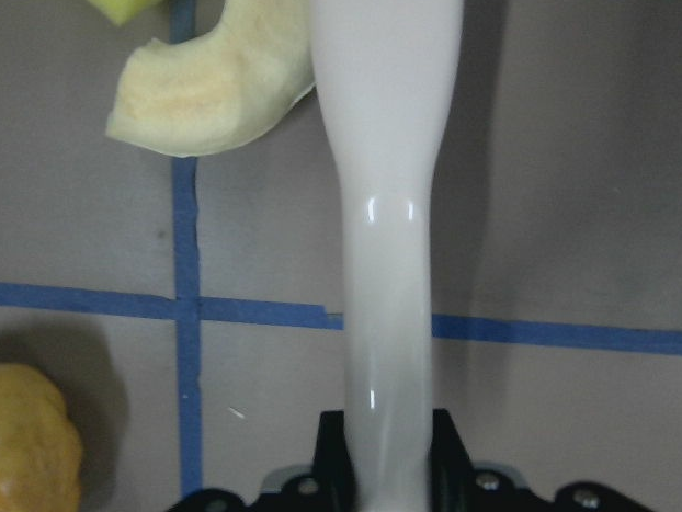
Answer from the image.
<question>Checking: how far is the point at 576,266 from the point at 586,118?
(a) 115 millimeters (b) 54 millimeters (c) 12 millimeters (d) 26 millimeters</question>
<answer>b</answer>
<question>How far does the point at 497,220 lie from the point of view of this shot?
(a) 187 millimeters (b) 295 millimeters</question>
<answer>a</answer>
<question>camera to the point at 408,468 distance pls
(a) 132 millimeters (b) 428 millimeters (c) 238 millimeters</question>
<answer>a</answer>
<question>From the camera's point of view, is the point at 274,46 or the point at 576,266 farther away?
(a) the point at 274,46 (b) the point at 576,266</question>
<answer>b</answer>
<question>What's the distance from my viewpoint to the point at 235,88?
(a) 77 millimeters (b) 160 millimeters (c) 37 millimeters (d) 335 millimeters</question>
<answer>b</answer>
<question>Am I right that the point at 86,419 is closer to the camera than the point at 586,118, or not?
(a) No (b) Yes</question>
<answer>a</answer>
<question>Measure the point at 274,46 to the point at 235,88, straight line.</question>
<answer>18 millimeters</answer>
